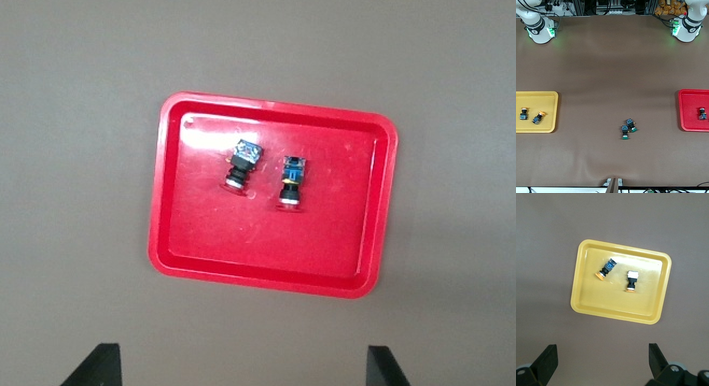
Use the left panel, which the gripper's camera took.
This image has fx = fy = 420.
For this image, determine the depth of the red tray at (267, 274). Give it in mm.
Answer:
Approximately 610mm
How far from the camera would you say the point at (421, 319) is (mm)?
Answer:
Approximately 615mm
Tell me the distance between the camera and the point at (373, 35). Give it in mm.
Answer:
Approximately 597mm
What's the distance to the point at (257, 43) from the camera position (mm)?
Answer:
Approximately 608mm
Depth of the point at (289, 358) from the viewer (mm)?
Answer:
Approximately 631mm
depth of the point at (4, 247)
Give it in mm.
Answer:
Approximately 648mm
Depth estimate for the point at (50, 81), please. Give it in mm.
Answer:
Approximately 629mm
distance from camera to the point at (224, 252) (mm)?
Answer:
Approximately 626mm
